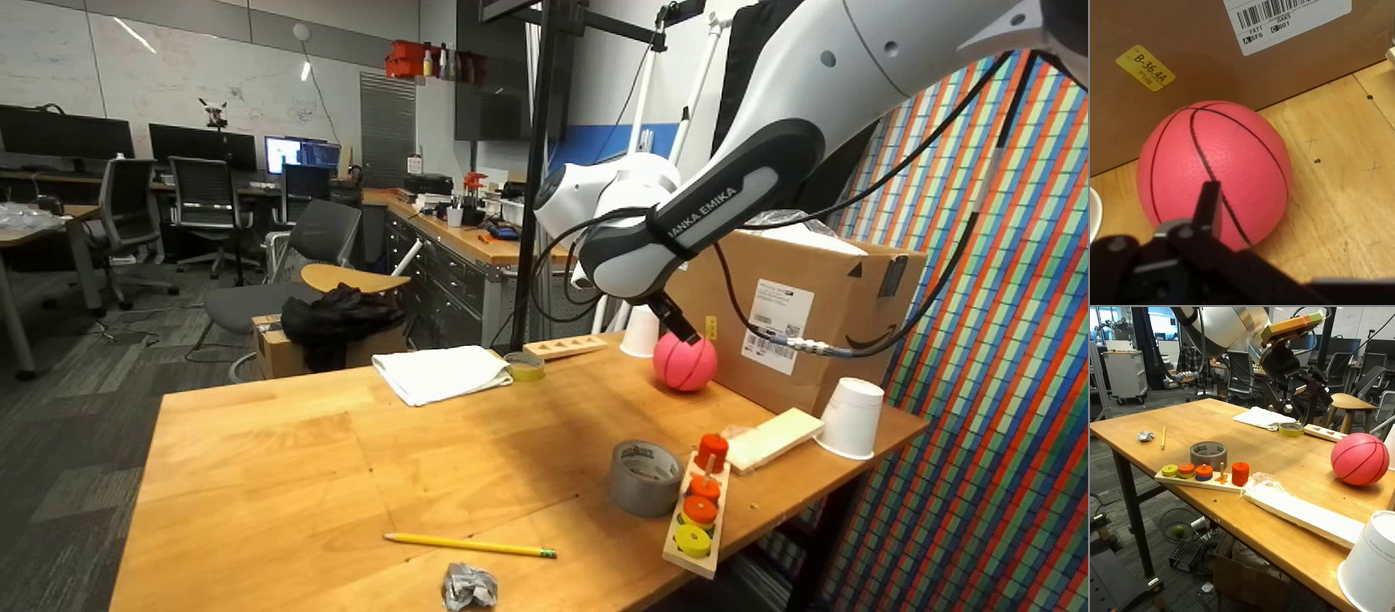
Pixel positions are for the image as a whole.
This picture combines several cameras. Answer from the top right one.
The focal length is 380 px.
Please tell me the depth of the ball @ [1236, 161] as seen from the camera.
24.7 cm
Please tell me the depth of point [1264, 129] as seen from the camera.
27.1 cm
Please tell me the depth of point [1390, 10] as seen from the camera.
33.8 cm
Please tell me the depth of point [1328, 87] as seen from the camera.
39.6 cm
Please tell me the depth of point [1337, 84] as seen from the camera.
39.5 cm
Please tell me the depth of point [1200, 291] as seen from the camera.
10.6 cm
